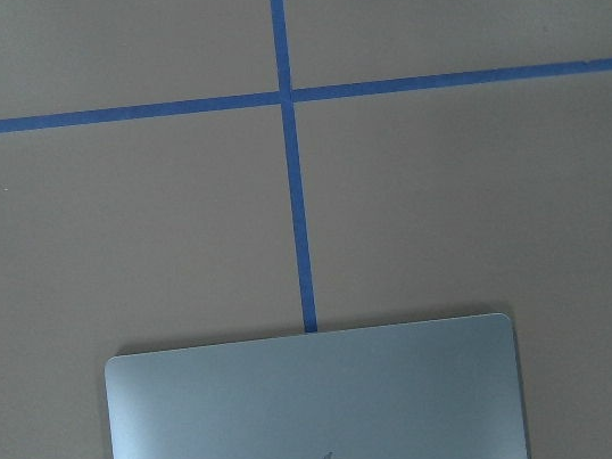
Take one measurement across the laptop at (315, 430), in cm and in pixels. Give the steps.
Real size ≈ 30.8 cm
Edge pixels: (112, 450), (522, 411)
Apparent size = √((522 - 112)² + (450 - 411)²) = 412 px
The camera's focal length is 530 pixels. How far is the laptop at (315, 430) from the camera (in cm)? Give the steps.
Distance = focal length × real size / apparent size = 530 × 30.8 / 412 = 39.6 cm
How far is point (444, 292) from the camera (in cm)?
40.6
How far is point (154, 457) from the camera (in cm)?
39.5
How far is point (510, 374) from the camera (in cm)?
39.5
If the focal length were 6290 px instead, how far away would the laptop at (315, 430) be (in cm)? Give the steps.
Distance = focal length × real size / apparent size = 6290 × 30.8 / 412 = 470.2 cm
